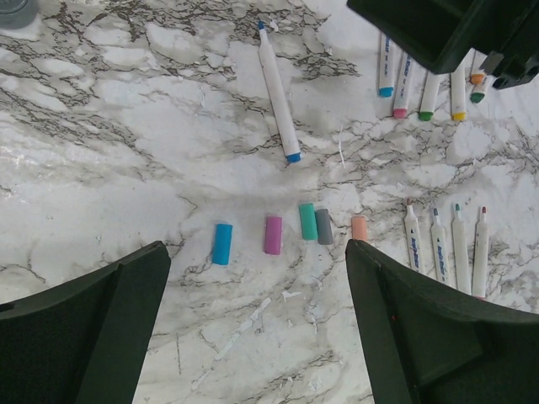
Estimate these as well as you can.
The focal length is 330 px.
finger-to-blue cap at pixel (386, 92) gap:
24cm
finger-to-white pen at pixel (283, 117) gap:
15cm
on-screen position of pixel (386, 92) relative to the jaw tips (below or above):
above
